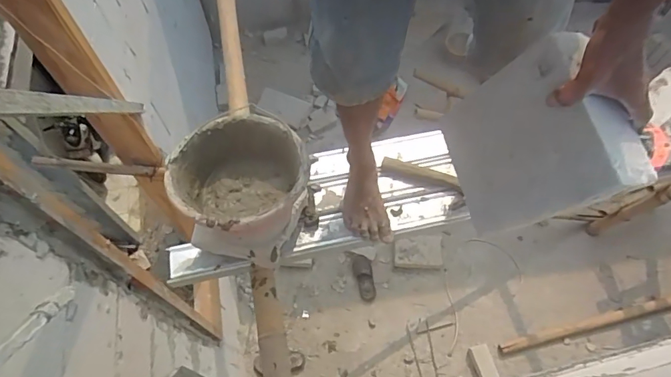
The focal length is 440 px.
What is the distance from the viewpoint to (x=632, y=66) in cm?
46.3

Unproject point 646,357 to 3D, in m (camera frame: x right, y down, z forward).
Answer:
(0.612, 0.333, 0.870)

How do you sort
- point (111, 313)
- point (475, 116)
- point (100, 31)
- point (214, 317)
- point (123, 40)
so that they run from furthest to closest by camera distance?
point (214, 317) → point (123, 40) → point (100, 31) → point (111, 313) → point (475, 116)

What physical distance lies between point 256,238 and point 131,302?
0.458 metres

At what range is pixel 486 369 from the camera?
2.475 meters

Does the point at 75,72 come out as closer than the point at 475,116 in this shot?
No

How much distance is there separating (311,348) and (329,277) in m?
0.447

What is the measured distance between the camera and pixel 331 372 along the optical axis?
2557 mm

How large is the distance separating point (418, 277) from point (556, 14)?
2354 millimetres

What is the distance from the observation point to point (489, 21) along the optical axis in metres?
0.649

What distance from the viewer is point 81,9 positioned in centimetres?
111.0

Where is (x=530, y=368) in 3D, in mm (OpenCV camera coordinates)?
(1076, 992, 2435)

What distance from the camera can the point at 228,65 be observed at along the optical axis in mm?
1350

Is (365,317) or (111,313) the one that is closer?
(111,313)

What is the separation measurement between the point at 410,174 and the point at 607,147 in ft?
1.938

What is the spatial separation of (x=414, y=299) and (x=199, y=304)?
133.8 centimetres

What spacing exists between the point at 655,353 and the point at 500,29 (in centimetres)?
71.3

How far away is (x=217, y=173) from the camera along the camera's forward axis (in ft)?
2.930

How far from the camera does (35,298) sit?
0.706 metres

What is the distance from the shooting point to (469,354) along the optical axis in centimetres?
255.1

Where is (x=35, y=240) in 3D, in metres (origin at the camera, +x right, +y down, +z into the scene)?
(-0.493, 0.086, 0.725)

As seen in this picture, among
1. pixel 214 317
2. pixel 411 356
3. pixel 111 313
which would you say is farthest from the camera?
pixel 411 356

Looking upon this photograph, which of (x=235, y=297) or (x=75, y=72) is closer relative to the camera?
(x=75, y=72)
